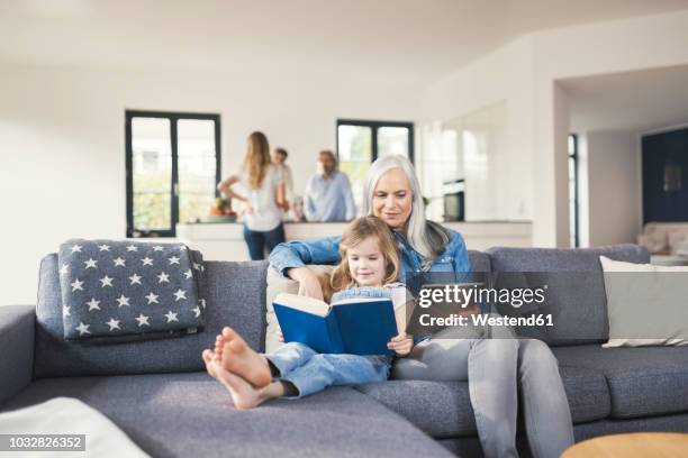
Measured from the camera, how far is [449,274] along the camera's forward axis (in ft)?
6.84

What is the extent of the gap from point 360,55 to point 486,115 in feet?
5.02

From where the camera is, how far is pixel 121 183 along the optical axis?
22.7ft

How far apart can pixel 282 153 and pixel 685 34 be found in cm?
365

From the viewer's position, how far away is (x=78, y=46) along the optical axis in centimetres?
602

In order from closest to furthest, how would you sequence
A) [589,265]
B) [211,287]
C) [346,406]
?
[346,406]
[211,287]
[589,265]

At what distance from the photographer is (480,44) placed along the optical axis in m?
6.03

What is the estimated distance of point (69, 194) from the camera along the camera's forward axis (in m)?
6.76

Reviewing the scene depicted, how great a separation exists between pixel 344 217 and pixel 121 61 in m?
3.11

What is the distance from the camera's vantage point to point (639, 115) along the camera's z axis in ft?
25.7

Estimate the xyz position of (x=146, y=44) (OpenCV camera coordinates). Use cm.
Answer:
(-197, -185, 597)

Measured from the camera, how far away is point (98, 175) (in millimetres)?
6844

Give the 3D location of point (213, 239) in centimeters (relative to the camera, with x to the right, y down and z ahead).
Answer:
(-106, 9, 484)

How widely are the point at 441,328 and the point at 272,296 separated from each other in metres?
0.61

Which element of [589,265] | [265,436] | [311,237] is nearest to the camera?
[265,436]

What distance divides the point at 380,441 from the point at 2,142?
672cm

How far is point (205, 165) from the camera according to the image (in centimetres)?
730

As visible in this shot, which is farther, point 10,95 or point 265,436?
point 10,95

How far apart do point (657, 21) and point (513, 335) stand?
461 cm

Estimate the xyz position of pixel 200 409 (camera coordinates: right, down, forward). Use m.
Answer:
(-0.35, 0.45, 1.48)

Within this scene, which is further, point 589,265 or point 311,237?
point 311,237

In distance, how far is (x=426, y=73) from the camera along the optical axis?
7191 mm

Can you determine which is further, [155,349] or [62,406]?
[155,349]
